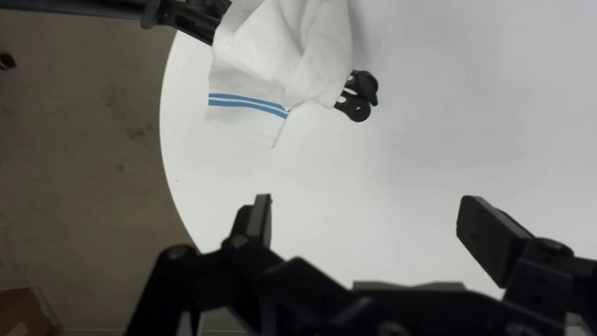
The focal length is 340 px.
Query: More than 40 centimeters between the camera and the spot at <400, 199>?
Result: Yep.
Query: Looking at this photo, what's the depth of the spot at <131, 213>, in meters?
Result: Approx. 1.669 meters.
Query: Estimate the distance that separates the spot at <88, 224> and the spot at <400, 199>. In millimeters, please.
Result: Approx. 1669 millimeters.
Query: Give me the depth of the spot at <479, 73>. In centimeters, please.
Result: Approx. 55.1 centimeters.
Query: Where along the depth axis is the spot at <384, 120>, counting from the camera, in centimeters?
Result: Approx. 60.3 centimeters.
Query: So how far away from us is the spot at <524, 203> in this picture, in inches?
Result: Approx. 24.6 inches.
